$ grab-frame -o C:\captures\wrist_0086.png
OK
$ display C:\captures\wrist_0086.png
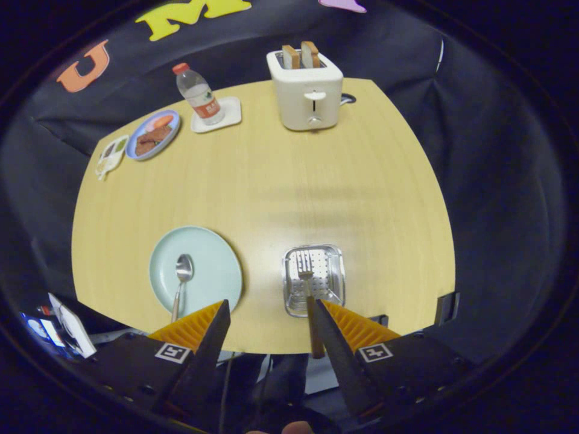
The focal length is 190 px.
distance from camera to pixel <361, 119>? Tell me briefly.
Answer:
In camera coordinates, pixel <361, 119> has a depth of 405 mm.
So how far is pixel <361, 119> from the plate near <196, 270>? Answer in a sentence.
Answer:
A straight line from pixel <361, 119> to the plate near <196, 270> would be 538 mm long.
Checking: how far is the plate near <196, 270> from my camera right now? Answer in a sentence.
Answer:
Measured from the camera, the plate near <196, 270> is 315 mm away.
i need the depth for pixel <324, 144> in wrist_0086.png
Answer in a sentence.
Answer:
The distance between the lens and pixel <324, 144> in wrist_0086.png is 385 mm.
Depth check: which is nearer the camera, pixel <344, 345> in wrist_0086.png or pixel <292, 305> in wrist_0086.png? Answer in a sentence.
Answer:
Of pixel <292, 305> in wrist_0086.png and pixel <344, 345> in wrist_0086.png, the one nearer the lens is pixel <344, 345> in wrist_0086.png.
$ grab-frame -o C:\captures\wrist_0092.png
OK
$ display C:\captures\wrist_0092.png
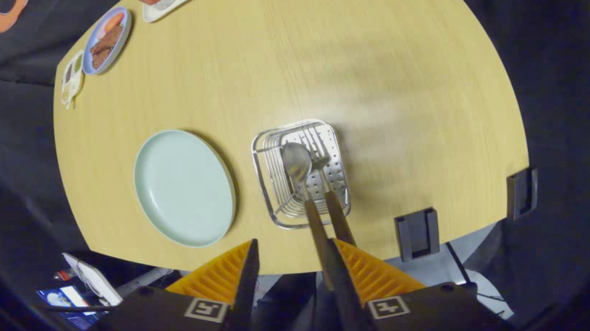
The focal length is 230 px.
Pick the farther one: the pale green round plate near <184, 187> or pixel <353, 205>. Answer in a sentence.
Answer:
Of the pale green round plate near <184, 187> and pixel <353, 205>, the one farther from the camera is the pale green round plate near <184, 187>.
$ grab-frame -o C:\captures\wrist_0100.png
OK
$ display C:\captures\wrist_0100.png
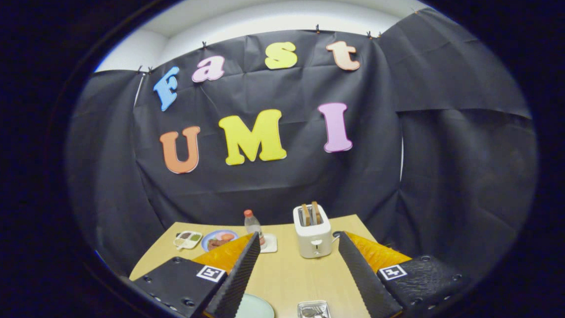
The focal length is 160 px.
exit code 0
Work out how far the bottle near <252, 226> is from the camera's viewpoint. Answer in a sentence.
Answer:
The distance from the camera to the bottle near <252, 226> comes out to 554 mm.
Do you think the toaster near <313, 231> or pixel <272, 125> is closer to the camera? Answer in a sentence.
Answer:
Of the toaster near <313, 231> and pixel <272, 125>, the shallower in depth is the toaster near <313, 231>.
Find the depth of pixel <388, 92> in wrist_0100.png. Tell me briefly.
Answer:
Pixel <388, 92> in wrist_0100.png is at a depth of 709 mm.
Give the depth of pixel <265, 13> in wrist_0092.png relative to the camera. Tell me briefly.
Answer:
Pixel <265, 13> in wrist_0092.png sits 278 mm from the camera.
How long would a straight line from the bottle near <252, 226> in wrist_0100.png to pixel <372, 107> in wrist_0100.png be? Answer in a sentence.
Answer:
The distance separating the bottle near <252, 226> in wrist_0100.png and pixel <372, 107> in wrist_0100.png is roughly 914 mm.
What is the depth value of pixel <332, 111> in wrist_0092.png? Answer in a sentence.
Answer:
Measured from the camera, pixel <332, 111> in wrist_0092.png is 278 mm away.
